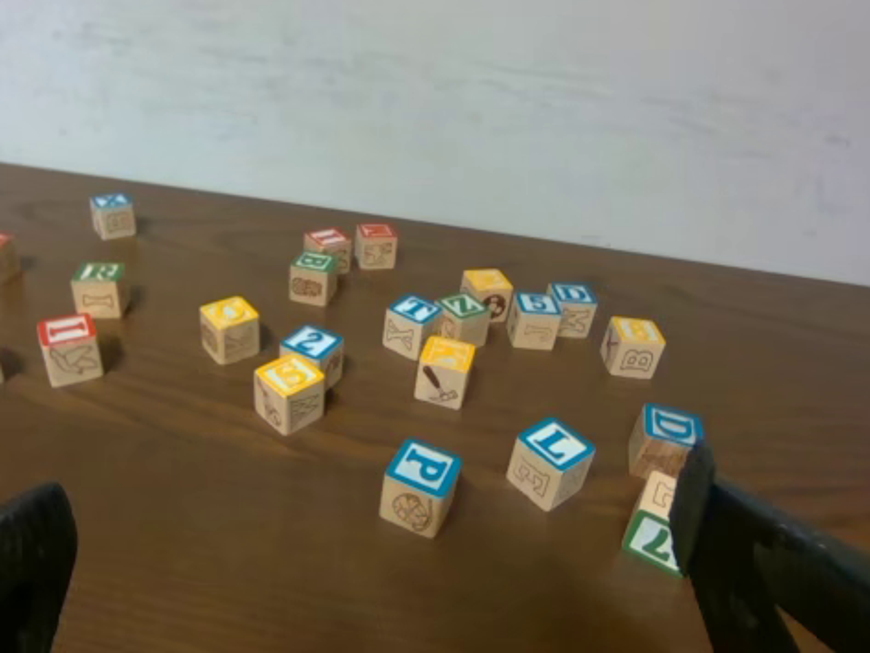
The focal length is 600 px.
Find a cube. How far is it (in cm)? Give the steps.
Location: (422, 475)
Edge pixels: (403, 526), (433, 447)
Apparent span = √((433 - 403)² + (526 - 447)²) = 85 px
Actual span ≈ 4.1 cm
Depth = focal length × actual span / apparent span = 600 × 4.1 / 85 = 28.9 cm
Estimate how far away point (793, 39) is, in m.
0.488
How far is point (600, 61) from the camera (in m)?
0.520
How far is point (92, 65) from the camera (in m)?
0.597
